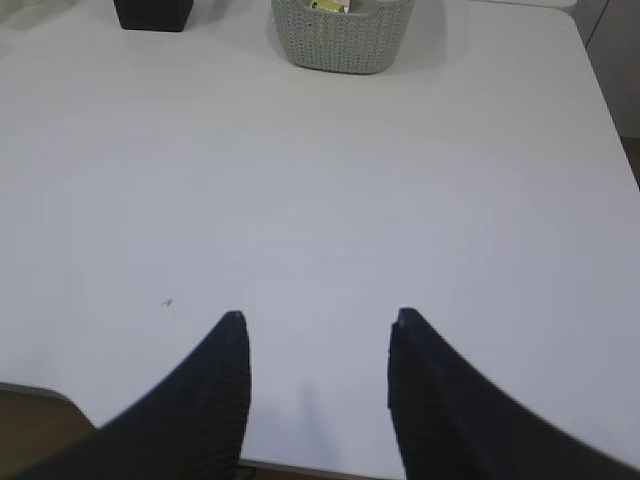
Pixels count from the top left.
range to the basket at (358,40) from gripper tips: 44.0 cm
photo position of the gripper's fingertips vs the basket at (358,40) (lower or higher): lower
